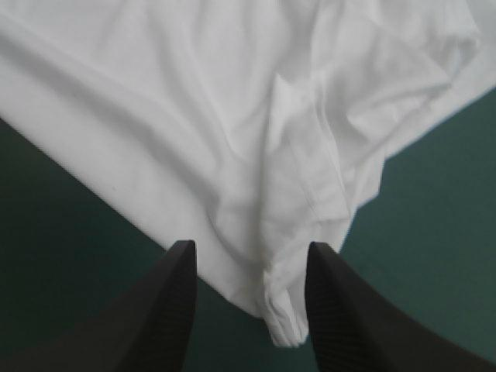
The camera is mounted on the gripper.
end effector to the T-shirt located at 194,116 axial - 17.0 cm
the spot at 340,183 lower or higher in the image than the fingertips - higher
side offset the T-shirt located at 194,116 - 4.0 cm left
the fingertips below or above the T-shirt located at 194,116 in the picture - below
